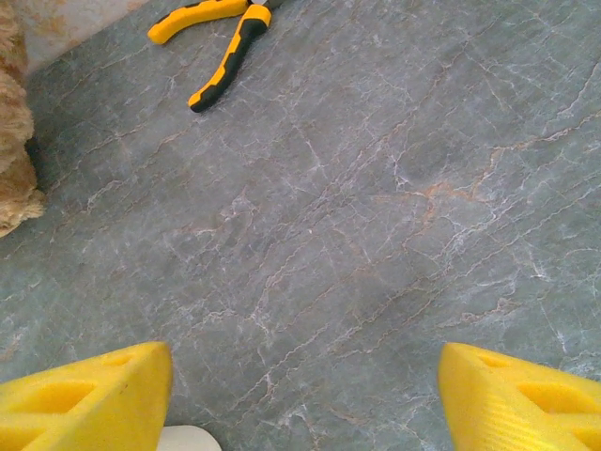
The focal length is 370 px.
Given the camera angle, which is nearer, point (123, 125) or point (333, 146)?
point (333, 146)

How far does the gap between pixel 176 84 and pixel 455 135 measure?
0.228m

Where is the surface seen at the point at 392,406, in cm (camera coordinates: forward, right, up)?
(23.8, 5.7, -12.0)

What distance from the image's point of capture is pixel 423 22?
10.25 inches

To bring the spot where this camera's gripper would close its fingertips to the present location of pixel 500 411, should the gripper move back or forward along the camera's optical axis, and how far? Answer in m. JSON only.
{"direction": "back", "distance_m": 0.027}

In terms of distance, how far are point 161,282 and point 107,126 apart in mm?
150

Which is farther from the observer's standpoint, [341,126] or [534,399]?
[341,126]

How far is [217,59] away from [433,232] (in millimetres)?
220

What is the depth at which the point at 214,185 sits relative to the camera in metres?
0.290

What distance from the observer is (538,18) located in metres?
0.240

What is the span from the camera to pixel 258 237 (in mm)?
276

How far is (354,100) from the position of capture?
0.878ft

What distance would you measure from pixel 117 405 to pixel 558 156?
26.3 cm

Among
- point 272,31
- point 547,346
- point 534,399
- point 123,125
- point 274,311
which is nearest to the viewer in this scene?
point 534,399

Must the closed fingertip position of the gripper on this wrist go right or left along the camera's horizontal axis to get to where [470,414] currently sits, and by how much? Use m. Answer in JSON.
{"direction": "right", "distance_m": 0.035}

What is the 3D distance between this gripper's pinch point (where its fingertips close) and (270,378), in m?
0.186

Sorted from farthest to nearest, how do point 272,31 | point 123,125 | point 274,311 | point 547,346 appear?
point 123,125, point 272,31, point 274,311, point 547,346

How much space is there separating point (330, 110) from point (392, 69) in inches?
2.07

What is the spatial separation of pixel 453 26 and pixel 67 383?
0.954 ft

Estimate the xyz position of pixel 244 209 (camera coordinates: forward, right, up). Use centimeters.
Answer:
(28.1, -4.6, 1.0)

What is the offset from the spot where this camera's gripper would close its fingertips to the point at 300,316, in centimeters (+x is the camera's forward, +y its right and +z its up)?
(16.7, -0.3, -3.1)

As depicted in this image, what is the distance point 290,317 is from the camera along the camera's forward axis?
26.3 cm

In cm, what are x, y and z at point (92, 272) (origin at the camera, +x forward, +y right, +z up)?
(31.2, -18.1, -4.2)

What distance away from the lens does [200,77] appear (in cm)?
30.5

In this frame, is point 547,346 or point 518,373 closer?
point 518,373

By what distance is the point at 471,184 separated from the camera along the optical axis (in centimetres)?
24.0

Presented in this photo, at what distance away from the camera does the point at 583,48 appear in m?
0.232
